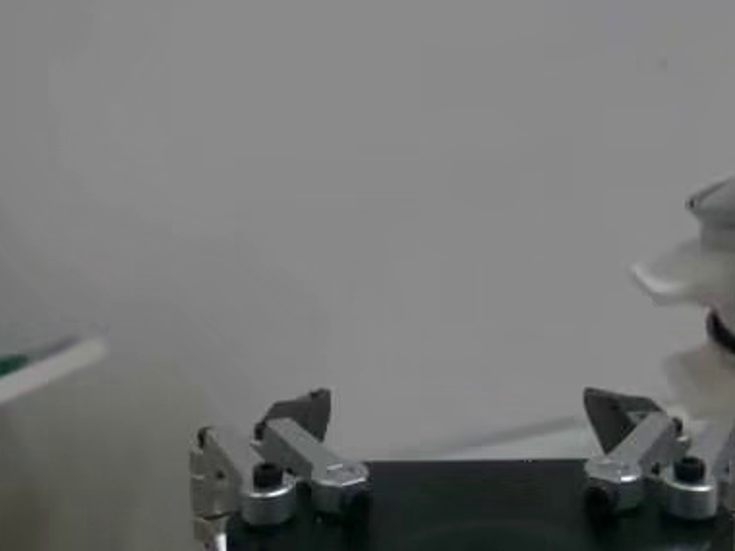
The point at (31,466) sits 79.5 centimeters from the camera.
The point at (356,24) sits 63.5 centimeters from the camera.
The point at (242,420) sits 72.3 centimeters from the camera.
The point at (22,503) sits 80.6 centimeters from the camera.
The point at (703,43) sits 55.9 centimeters from the camera.
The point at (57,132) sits 73.1 centimeters from the camera.
